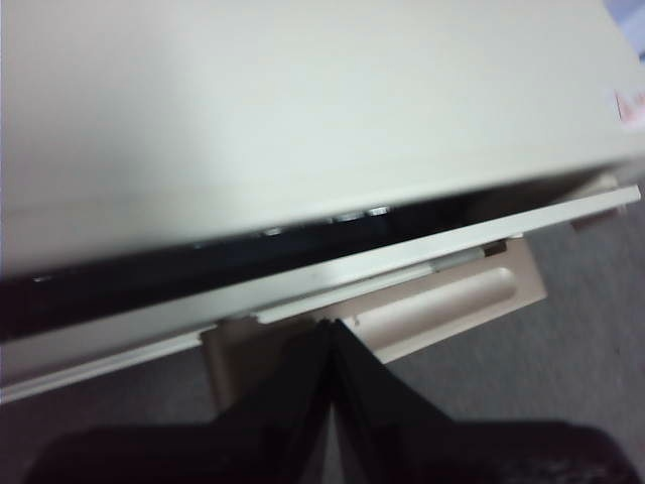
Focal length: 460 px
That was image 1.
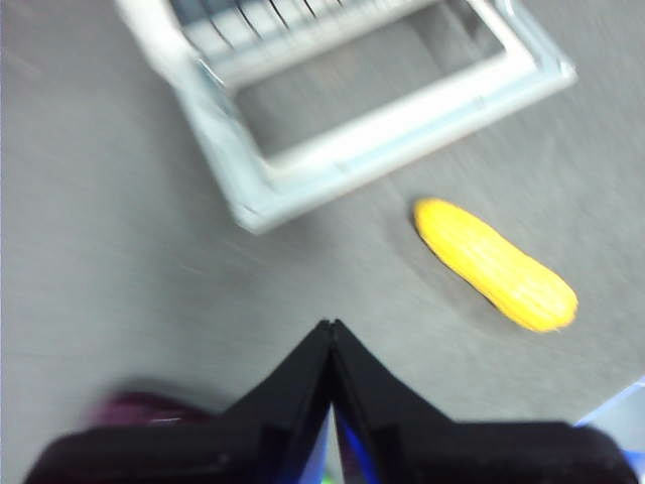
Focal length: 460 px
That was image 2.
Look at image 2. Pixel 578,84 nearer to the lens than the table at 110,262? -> no
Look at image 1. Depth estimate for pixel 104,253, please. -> I'd say 0.109 meters.
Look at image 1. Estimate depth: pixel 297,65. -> That's 0.153 meters.
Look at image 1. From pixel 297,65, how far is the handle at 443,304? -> Roughly 0.092 meters.
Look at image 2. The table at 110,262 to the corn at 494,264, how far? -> Close to 0.291 meters.
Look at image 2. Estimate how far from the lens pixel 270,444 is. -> Its depth is about 0.061 meters.
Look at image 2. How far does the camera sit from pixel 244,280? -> Its depth is about 0.360 meters.
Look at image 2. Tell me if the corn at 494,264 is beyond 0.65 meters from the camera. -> no
